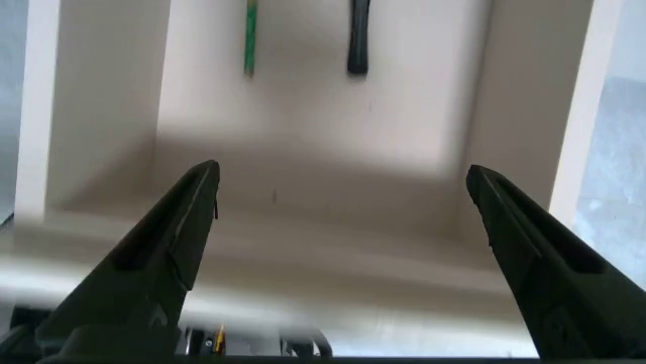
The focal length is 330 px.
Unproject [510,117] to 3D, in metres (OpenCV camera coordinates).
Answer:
(0.167, -0.055, 0.291)

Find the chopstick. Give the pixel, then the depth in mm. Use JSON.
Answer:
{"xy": [248, 40], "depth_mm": 337}

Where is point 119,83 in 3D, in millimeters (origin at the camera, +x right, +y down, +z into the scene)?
(-169, -80, 274)

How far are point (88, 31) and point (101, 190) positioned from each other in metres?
0.12

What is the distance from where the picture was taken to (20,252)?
0.19 m

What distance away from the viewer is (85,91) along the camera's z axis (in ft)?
0.77

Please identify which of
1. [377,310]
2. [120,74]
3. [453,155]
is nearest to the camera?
[377,310]

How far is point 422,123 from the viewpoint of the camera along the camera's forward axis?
35.5 centimetres

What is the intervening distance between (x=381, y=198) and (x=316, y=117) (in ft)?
0.37

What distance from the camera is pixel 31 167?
207 millimetres

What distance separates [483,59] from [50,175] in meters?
0.39

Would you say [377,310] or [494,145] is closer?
[377,310]

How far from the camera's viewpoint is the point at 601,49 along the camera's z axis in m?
0.22

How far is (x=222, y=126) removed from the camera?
35.3 cm

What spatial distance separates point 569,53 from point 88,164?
36.3 cm

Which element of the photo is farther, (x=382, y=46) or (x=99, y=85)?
(x=382, y=46)

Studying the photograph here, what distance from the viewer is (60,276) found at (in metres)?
0.19

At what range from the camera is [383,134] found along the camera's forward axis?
1.169 feet
